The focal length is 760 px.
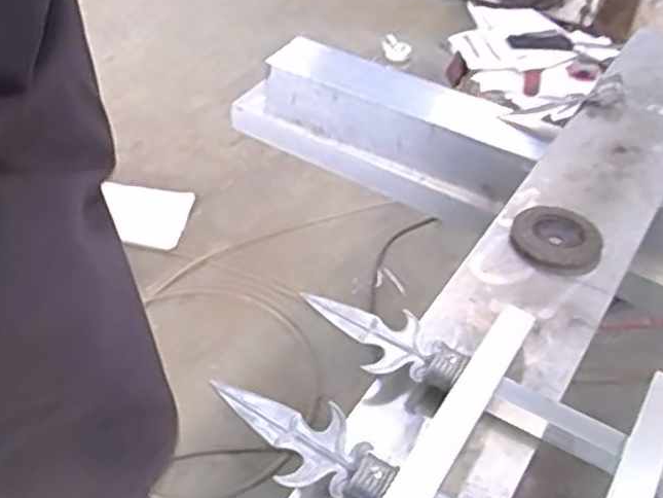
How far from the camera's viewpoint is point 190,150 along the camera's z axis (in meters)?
2.004

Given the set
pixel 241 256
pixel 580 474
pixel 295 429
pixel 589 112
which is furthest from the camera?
pixel 241 256

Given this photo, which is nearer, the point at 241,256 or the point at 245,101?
the point at 245,101

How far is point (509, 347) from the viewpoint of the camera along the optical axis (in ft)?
2.218

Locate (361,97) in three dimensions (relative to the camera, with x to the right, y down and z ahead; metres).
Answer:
(0.042, -0.216, 1.116)

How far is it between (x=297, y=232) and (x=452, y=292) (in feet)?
3.270

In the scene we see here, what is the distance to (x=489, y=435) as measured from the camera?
0.653 meters

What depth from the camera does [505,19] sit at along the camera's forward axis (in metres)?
1.946

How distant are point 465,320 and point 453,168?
37.9 cm

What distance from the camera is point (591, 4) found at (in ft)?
6.917

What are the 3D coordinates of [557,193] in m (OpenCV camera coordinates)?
(0.253, -0.061, 0.882)

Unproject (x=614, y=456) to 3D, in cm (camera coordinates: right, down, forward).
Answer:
(22.4, 16.5, 61.1)

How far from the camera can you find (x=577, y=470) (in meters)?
1.327

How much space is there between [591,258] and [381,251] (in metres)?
0.904

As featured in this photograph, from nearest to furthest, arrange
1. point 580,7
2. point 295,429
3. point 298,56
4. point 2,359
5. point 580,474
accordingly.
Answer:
point 2,359
point 295,429
point 298,56
point 580,474
point 580,7

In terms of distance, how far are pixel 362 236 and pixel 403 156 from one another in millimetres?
633

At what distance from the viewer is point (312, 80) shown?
1.128m

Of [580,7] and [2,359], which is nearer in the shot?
[2,359]

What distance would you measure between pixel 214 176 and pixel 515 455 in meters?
1.430

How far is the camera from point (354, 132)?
1128 mm

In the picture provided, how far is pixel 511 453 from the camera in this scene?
0.645 meters

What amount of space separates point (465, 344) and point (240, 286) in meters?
0.976
